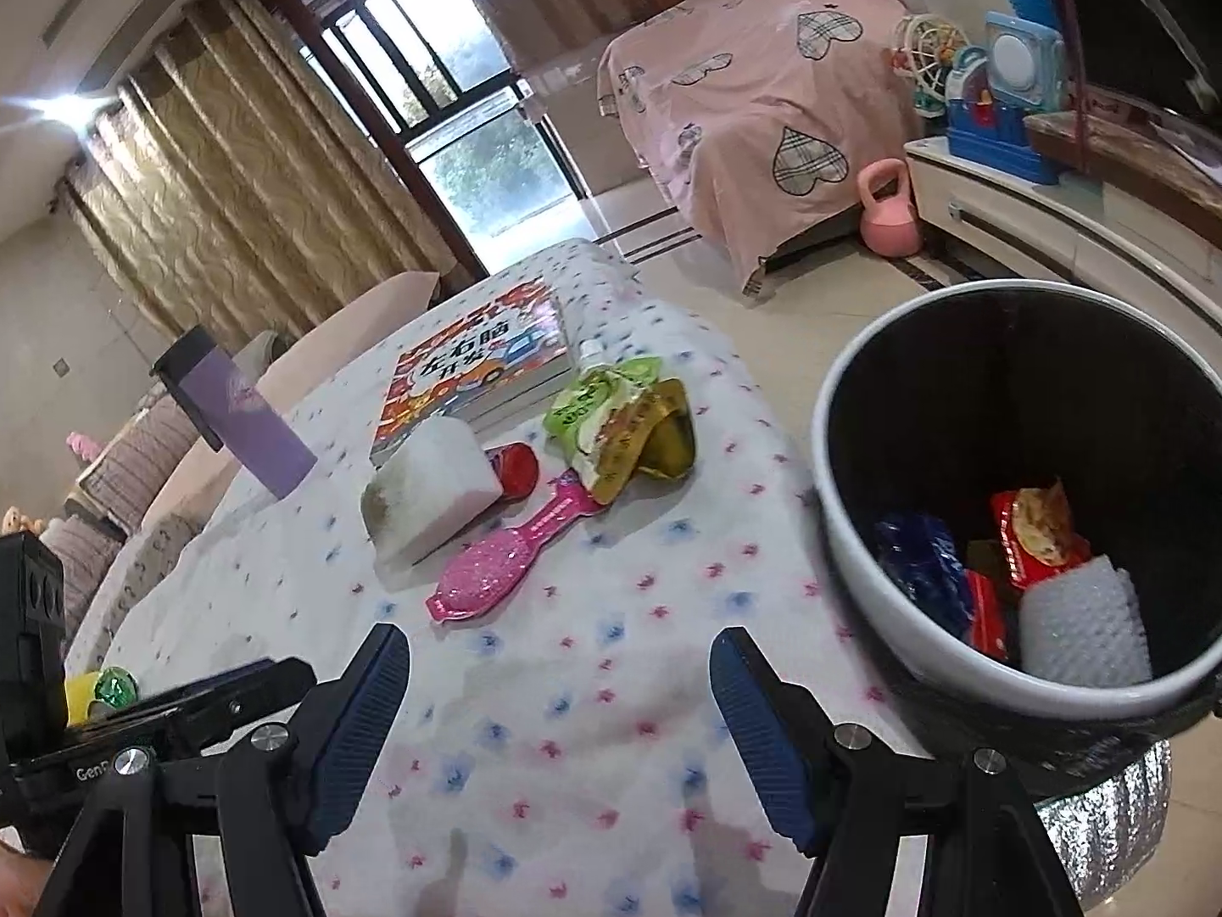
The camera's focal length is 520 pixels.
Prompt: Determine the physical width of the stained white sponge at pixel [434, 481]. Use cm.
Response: 5.6 centimeters

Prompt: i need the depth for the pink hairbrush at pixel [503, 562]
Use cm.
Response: 24.1 centimeters

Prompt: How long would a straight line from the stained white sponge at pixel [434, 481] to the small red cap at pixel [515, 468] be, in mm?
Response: 46 millimeters

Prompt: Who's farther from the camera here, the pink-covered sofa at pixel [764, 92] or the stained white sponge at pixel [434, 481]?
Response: the pink-covered sofa

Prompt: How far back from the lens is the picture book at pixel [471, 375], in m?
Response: 0.373 meters

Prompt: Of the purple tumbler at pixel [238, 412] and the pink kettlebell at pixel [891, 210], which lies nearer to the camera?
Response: the purple tumbler

